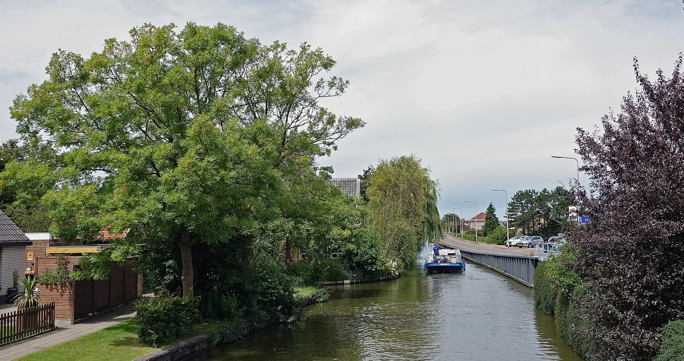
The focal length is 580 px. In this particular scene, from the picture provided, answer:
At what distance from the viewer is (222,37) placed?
18755mm

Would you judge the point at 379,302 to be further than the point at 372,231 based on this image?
No

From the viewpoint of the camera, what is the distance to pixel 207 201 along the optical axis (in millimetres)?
15545

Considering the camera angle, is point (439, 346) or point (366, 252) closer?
point (439, 346)

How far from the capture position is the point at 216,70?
18605 millimetres

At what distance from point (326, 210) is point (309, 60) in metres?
6.40

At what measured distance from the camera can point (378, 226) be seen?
46.4m

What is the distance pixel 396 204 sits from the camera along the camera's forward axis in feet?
158

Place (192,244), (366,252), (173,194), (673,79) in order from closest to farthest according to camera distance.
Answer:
(673,79) < (173,194) < (192,244) < (366,252)

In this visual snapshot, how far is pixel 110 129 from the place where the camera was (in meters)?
16.6

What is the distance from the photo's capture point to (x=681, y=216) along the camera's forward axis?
10575mm

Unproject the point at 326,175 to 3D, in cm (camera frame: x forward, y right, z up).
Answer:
(2587, -67, 24)

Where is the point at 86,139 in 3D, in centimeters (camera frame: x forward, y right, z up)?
(1679, -726, 116)

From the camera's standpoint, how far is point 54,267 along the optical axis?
19.9 metres

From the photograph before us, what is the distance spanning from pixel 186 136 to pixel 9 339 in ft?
23.3

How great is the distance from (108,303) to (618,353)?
58.5 ft

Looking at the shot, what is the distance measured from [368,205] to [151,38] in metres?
31.2

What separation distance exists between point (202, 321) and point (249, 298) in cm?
241

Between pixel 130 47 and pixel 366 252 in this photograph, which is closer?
pixel 130 47

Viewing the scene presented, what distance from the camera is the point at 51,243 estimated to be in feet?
81.4

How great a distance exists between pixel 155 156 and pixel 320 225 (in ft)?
41.9

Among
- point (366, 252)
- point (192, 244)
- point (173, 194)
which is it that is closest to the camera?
point (173, 194)

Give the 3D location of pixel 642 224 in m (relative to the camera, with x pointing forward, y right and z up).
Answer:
(10.55, 5.52, -0.81)
